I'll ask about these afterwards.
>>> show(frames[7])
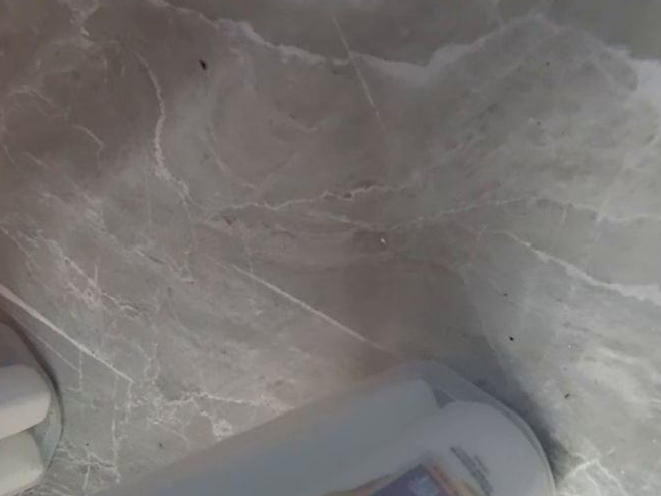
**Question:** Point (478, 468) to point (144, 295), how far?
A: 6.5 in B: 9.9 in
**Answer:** A

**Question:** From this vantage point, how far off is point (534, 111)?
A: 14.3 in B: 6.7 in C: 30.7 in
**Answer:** B

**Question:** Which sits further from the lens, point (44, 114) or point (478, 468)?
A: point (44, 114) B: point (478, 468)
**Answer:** A

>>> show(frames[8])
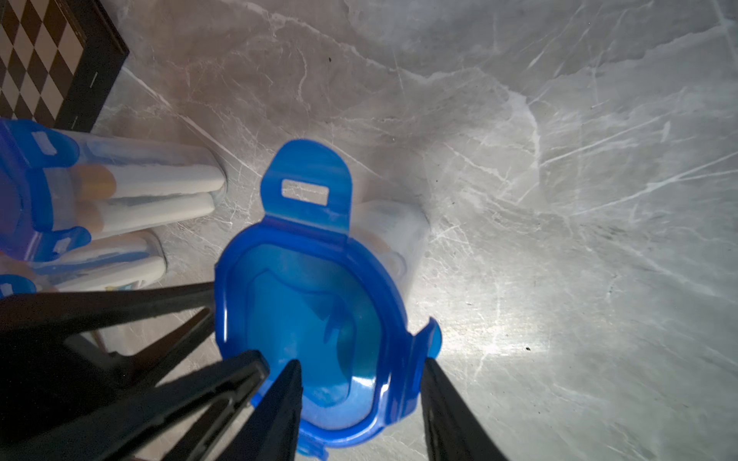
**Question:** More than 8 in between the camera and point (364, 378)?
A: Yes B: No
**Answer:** B

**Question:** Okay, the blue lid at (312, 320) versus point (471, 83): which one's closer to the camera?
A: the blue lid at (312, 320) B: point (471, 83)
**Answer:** A

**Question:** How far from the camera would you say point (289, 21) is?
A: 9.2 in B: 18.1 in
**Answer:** A

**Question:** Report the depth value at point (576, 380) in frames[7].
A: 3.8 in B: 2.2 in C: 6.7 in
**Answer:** C

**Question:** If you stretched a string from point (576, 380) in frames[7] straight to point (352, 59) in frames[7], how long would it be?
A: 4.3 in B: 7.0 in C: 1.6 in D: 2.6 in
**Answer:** A

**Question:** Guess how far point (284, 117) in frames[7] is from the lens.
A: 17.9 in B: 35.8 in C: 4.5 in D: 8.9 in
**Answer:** D

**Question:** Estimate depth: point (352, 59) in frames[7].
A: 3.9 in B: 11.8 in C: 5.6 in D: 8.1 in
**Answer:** D

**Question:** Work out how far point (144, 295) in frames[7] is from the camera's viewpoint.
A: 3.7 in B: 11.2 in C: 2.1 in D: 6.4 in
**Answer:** B

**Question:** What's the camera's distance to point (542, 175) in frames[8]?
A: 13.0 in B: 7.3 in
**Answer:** B

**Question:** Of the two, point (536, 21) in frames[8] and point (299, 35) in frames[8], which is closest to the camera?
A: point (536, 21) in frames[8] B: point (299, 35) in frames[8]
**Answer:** A

